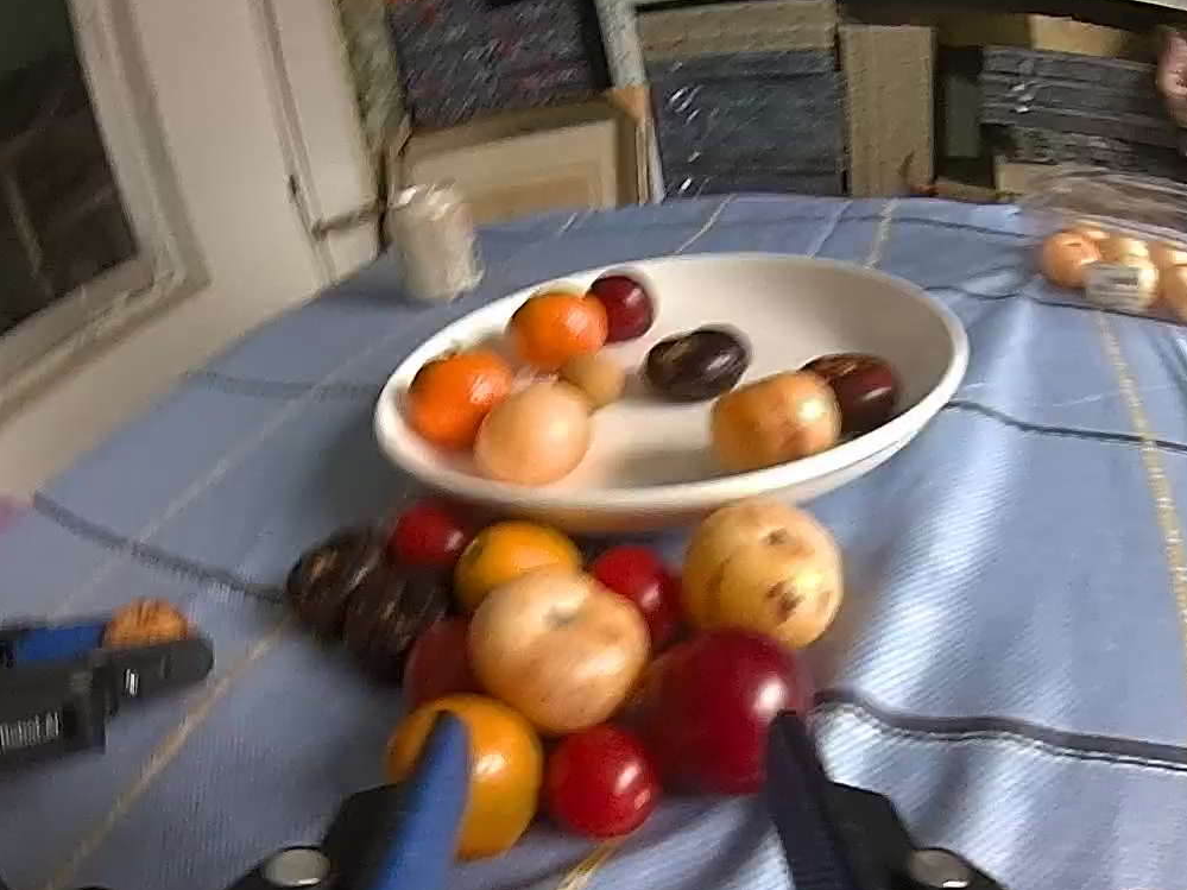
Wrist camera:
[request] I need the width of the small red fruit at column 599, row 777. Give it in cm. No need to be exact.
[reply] About 3 cm.
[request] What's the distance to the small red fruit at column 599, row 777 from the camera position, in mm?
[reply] About 164 mm.
